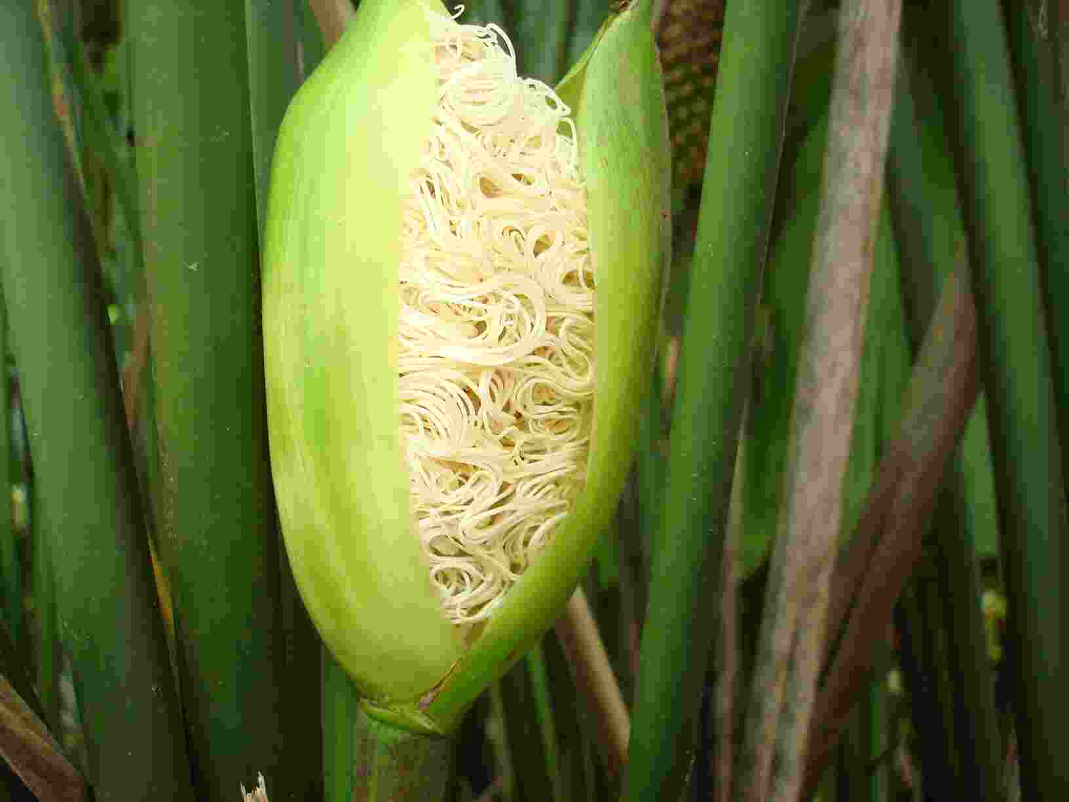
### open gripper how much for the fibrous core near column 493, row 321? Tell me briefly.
I'd put it at 1.3in.

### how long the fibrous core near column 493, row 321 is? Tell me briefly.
I'd say 3.9in.

